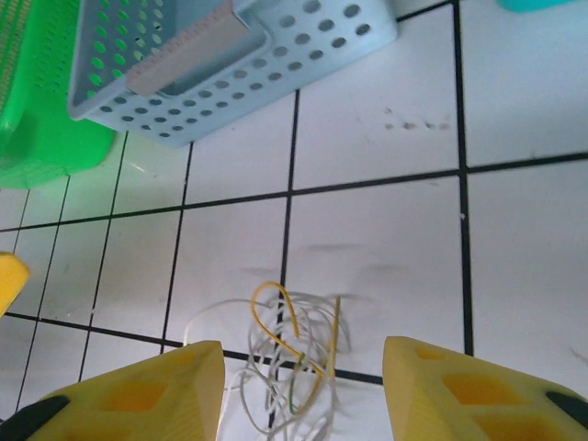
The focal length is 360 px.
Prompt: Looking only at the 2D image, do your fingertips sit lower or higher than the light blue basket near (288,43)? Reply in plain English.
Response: The fingertips are lower in the 2D image.

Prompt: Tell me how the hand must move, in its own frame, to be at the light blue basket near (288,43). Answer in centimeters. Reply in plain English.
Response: Measured from the fingertips in the end effector's frame, the light blue basket near (288,43) lies 0.5 centimeters left, 7.3 centimeters up and 15.4 centimeters forward.

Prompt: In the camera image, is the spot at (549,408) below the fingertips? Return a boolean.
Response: True.

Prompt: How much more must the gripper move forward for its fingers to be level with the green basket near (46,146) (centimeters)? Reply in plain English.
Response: The forward offset of the green basket near (46,146) from the gripper's fingertips along the tool axis is 23.3 centimeters.

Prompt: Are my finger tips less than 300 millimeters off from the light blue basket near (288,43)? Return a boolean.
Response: True

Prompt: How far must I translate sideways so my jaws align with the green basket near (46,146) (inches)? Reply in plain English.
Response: Taken left-right from the claw, the green basket near (46,146) is located 8.4 inches left.

